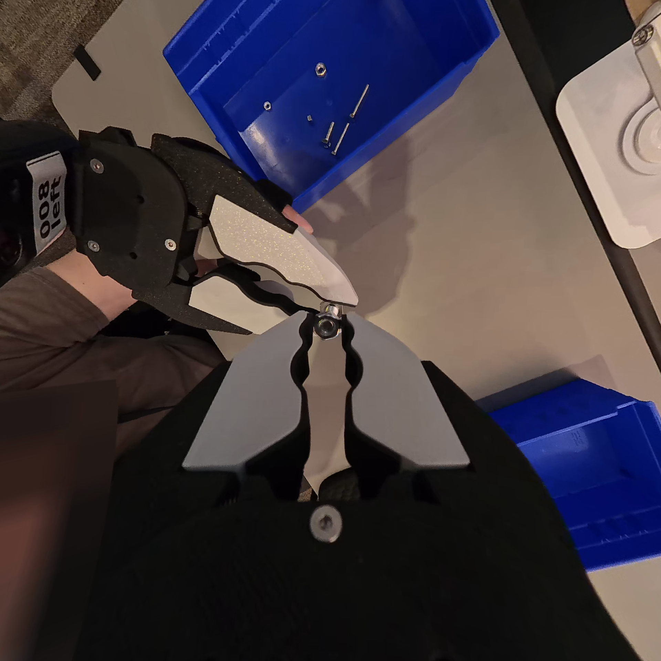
Prompt: Tell me how far it is between the bolt seen at column 326, row 328 and the blue bin seen at column 214, row 64.
Response: 16.2 in.

Prompt: which of the bolt seen at column 326, row 328 and point column 410, row 591 does the camera see from farther away
Response: The bolt seen at column 326, row 328.

Prompt: From this vantage point, how far off is the blue bin seen at column 214, row 64?
Response: 13.5 in.

Prompt: Report the depth value at point column 184, row 464.
Response: 2.5 in.

